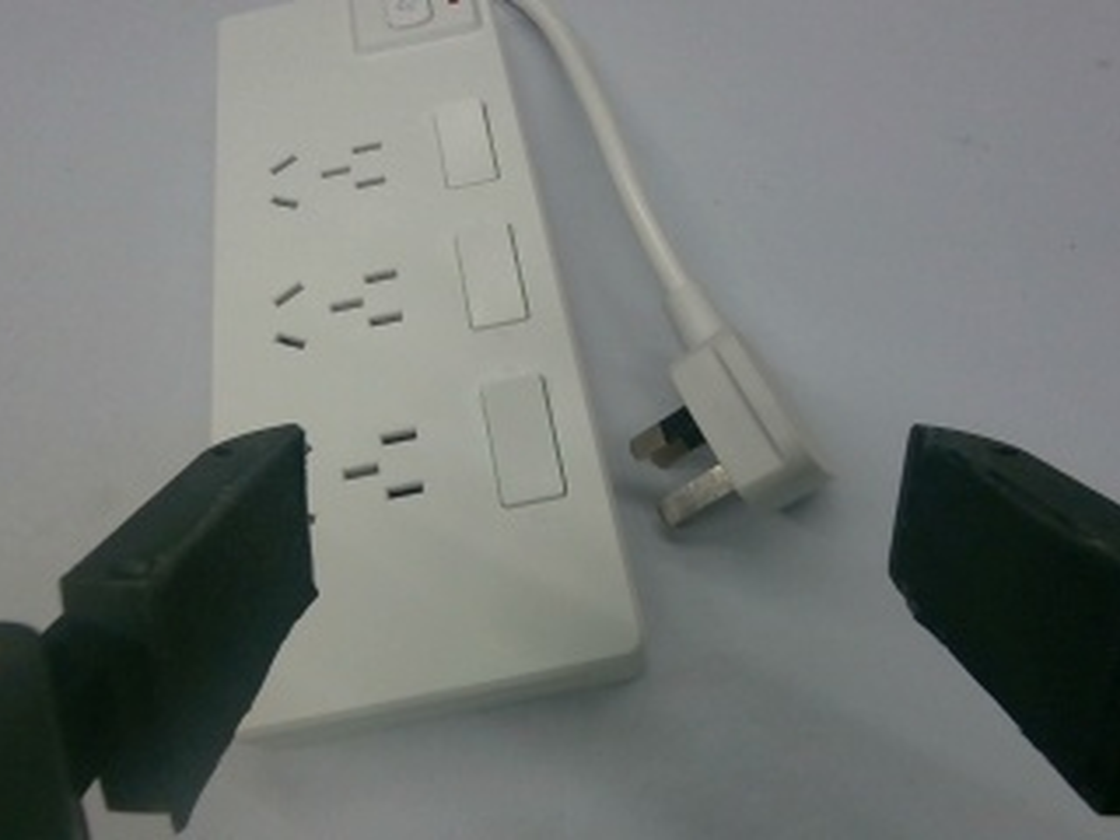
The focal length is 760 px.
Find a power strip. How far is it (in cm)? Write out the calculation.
Location: (393, 330)
Edge pixels: (216, 375), (571, 341)
Size in pixels = √((571 − 216)² + (375 − 341)²) = 357 px
True size ≈ 8.4 cm
Distance from the camera = focal length × true size ÷ size in pixels = 760 × 8.4 ÷ 357 = 17.9 cm
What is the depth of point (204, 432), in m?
0.20
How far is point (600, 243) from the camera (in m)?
0.21
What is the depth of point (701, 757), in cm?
15.7
